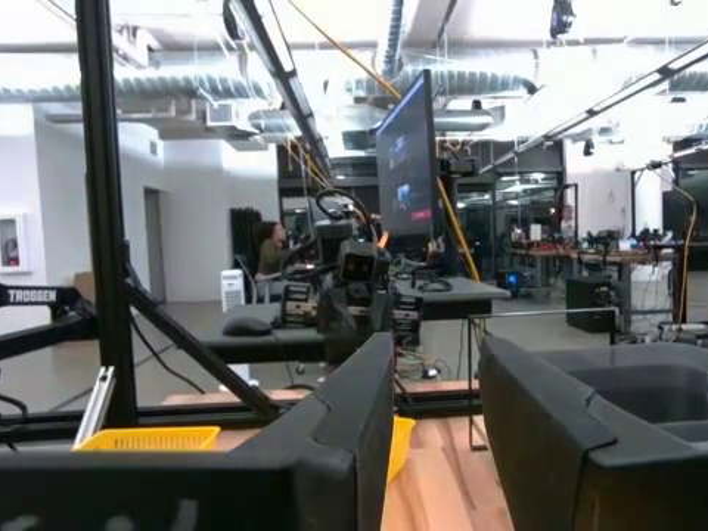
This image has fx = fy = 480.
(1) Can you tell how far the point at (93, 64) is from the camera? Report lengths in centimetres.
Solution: 69.6 cm
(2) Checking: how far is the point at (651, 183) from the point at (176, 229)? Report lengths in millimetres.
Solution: 4744 mm
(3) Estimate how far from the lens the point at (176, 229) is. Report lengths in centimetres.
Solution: 501.3 cm
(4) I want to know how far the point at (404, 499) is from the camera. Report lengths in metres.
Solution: 0.508 m
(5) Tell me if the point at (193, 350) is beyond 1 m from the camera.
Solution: no
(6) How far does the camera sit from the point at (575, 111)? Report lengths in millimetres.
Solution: 4500 mm
